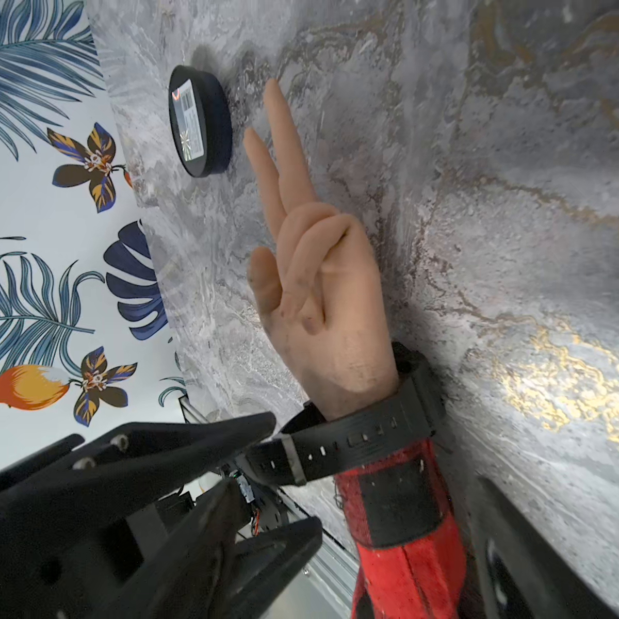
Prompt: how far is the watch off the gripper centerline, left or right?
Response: Left 0.019 metres.

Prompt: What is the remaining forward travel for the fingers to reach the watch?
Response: 0.055 metres.

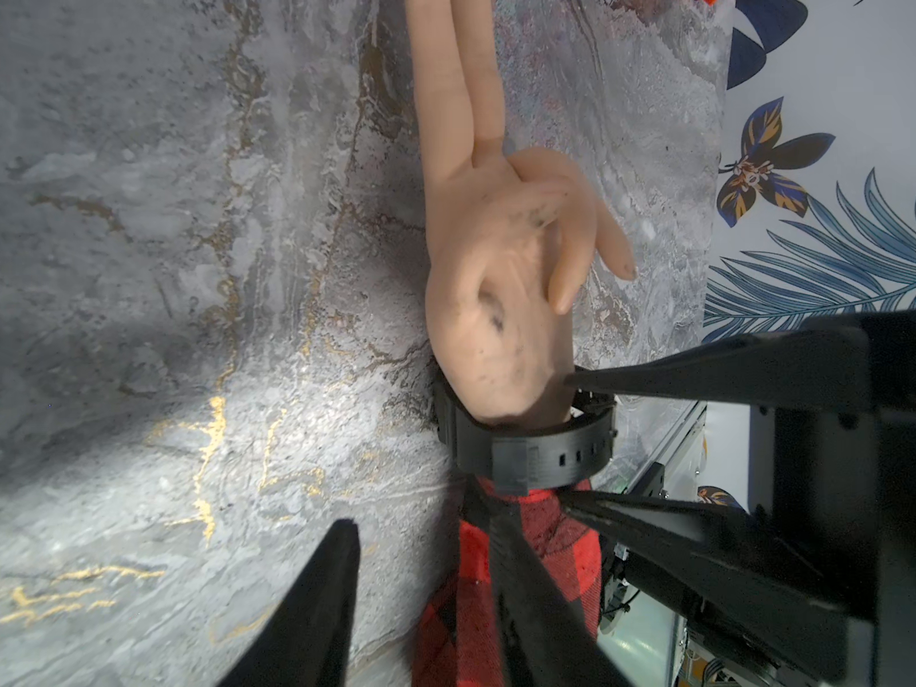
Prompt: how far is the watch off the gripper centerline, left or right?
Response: Right 0.043 metres.

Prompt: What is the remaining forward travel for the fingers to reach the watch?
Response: 0.043 metres.

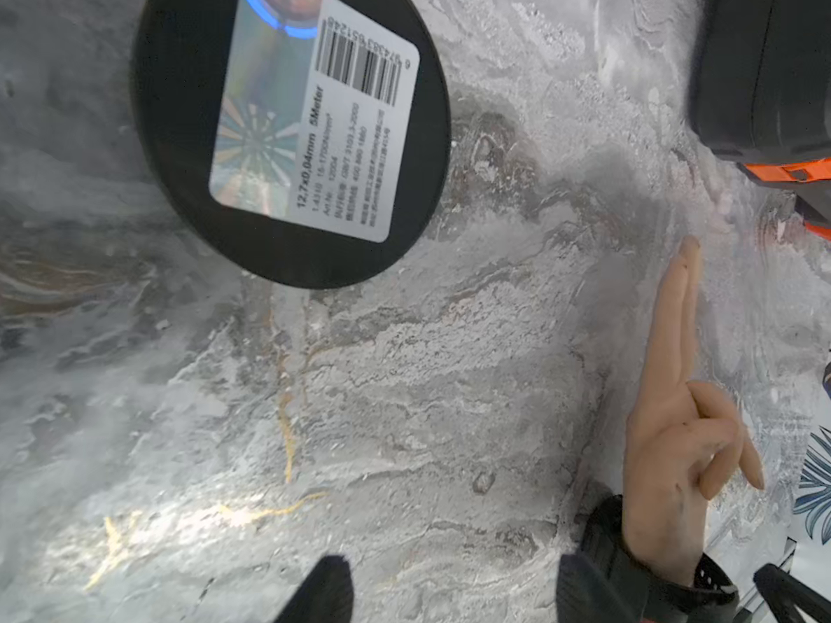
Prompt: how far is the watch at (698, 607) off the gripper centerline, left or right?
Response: Right 0.128 metres.

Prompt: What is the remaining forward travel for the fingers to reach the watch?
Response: 0.095 metres.

